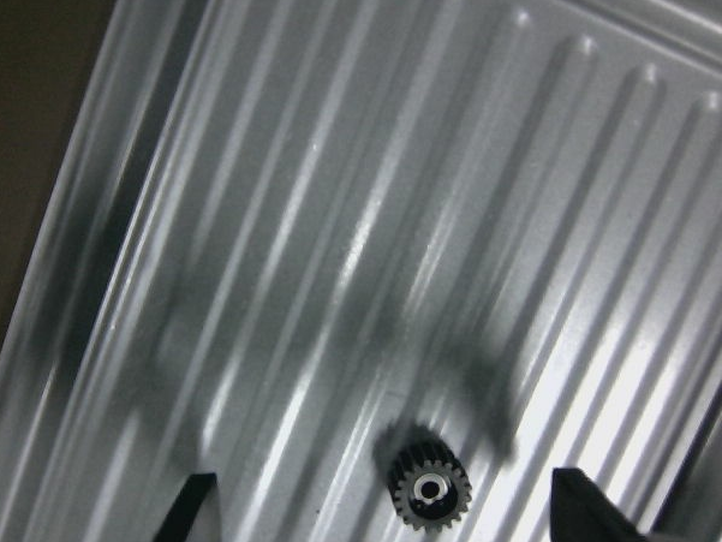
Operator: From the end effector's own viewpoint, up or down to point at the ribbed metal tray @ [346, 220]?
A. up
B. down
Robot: A.
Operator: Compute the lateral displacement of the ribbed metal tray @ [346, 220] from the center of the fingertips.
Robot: 1.0 centimeters left.
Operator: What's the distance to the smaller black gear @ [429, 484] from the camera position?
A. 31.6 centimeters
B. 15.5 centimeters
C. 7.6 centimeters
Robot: B.
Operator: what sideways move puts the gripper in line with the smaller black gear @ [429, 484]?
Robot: 1.3 centimeters right.
